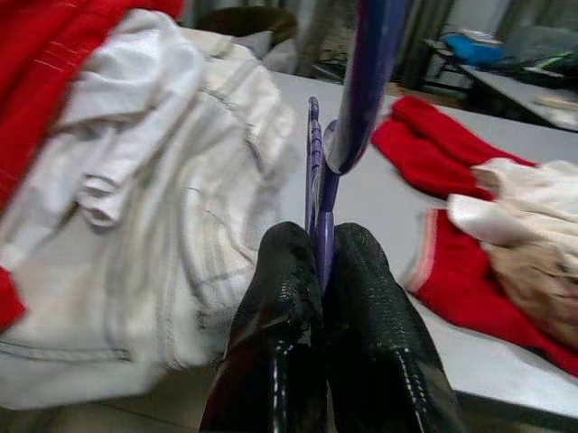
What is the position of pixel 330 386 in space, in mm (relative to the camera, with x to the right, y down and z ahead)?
(8, 32, 67)

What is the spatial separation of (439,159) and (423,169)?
33mm

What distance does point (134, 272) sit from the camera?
20.1 cm

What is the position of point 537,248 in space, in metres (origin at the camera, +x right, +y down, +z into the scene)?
(0.197, 0.029, 0.288)

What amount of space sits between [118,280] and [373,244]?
162 mm

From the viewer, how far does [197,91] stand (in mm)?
278

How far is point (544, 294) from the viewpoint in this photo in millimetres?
252

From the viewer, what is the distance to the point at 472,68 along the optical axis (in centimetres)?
138.9

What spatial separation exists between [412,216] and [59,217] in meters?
0.299

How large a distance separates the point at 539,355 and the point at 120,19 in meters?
0.368

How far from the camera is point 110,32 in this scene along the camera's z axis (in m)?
0.256

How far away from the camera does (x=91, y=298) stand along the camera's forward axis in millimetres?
192

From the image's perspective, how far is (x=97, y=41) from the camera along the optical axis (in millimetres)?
245

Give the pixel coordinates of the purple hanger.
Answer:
(321,179)

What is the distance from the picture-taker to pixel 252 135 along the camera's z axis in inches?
12.63

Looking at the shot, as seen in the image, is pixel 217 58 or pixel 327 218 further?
pixel 217 58

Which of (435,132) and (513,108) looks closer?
(435,132)
